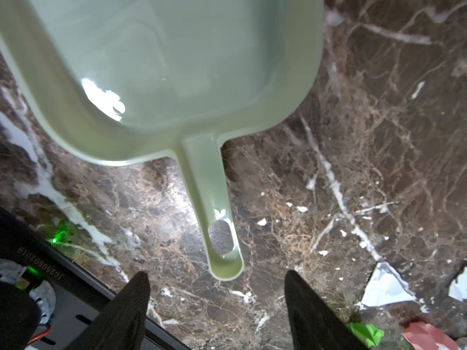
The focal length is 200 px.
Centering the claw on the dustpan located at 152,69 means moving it 2.9 centimetres to the left and 8.5 centimetres up.
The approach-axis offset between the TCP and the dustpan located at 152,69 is 4.7 centimetres.
